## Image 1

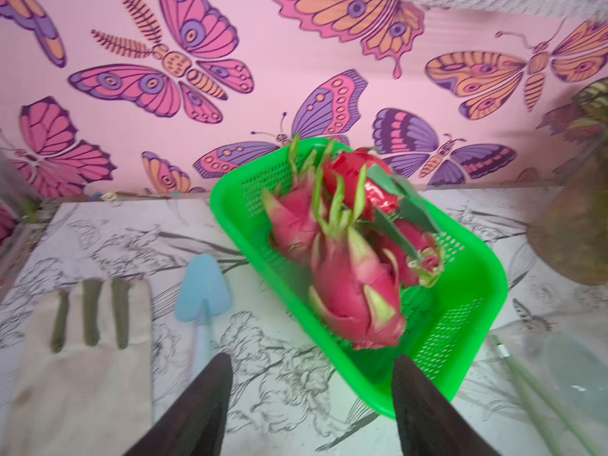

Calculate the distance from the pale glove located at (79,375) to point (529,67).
78.7 cm.
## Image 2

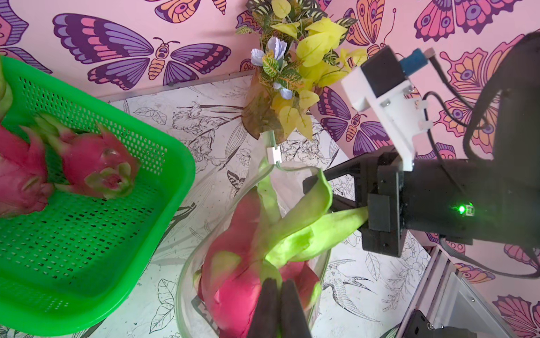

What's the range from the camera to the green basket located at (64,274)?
34.7 cm.
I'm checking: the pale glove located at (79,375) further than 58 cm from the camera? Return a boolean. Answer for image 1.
False
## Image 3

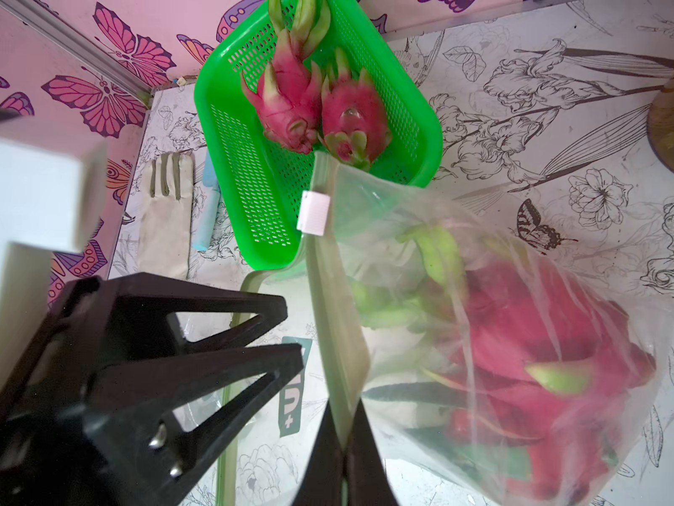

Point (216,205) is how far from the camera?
51.4 cm.
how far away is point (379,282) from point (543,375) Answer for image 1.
28.5 cm.
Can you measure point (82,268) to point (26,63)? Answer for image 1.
26.3 cm.
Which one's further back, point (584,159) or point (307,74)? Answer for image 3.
Point (307,74).
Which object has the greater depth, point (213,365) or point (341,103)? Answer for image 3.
Point (341,103).
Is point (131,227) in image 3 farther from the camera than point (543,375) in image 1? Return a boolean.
True
